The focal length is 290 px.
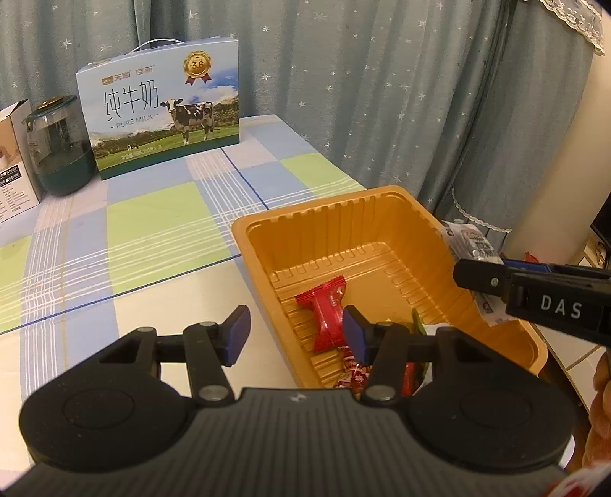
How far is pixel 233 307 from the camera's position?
0.276 metres

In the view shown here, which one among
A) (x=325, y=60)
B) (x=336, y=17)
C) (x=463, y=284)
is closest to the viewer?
(x=463, y=284)

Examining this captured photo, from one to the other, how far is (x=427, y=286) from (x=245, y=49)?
0.638 metres

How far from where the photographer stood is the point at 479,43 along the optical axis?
763mm

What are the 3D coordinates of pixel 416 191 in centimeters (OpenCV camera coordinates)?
(51.3, -21.7, 114.3)

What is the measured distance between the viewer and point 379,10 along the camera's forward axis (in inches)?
25.04

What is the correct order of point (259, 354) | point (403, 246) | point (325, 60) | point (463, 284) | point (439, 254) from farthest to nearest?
1. point (325, 60)
2. point (403, 246)
3. point (439, 254)
4. point (259, 354)
5. point (463, 284)

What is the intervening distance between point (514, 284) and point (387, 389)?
0.278 ft

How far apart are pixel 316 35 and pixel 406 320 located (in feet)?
2.312

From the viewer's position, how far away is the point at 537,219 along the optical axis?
3.466 feet

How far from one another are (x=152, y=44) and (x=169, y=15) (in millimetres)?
201

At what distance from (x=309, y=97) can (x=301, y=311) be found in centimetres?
66.3

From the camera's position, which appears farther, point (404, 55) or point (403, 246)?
point (404, 55)

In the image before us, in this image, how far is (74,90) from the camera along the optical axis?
1.161 feet

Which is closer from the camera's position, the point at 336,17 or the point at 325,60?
the point at 336,17

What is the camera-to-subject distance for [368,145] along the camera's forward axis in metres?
1.054

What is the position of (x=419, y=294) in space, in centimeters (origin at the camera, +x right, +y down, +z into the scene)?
(13.9, 6.0, 30.3)

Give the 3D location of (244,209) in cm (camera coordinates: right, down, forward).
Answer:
(-7.1, -4.4, 38.0)

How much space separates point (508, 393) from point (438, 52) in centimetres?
108.6

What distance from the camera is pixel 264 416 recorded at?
5.2cm

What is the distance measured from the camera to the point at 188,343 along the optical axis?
3.31 inches

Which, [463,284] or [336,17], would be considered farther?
[336,17]

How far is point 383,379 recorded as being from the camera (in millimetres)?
65
